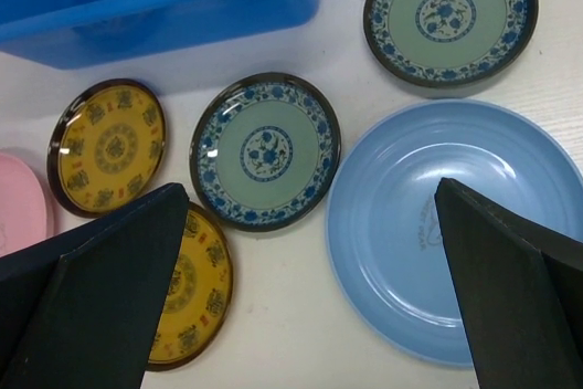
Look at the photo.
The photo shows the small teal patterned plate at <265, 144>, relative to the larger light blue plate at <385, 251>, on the left.
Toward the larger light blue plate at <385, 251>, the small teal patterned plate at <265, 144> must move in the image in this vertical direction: down.
